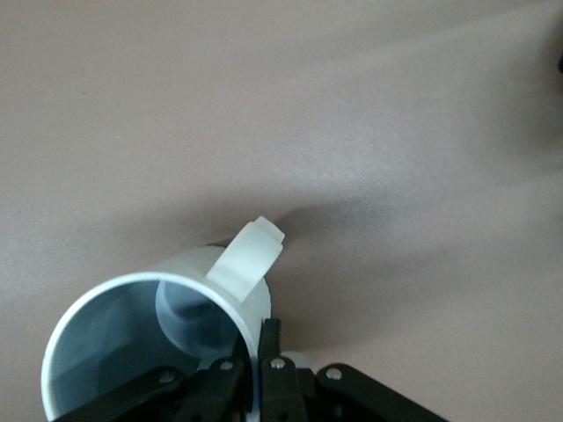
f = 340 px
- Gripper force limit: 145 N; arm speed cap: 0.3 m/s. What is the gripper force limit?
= 145 N
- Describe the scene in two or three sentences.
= A white mug lies on its side on a plain beige-grey surface, with its open end towards the lower left. Black gripper fingers with visible screws reach in from the bottom edge, at the mug's rim. Soft shadows fall across the surface, and a small dark object is just visible at the right edge.
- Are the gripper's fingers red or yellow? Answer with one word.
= Black
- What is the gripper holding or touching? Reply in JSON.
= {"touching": "white mug"}
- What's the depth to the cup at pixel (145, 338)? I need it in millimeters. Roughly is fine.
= 190
